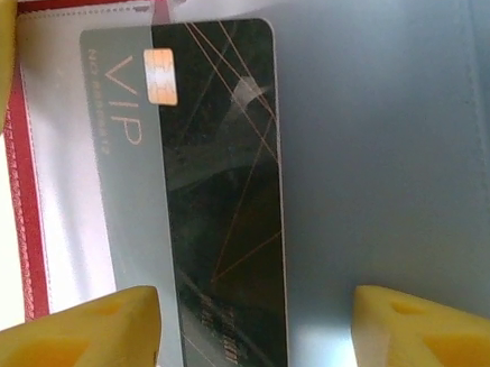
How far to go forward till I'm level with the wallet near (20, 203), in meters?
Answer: 0.049 meters
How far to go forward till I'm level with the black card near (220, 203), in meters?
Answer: 0.011 meters
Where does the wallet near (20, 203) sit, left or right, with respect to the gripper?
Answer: left
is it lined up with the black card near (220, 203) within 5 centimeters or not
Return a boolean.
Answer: true
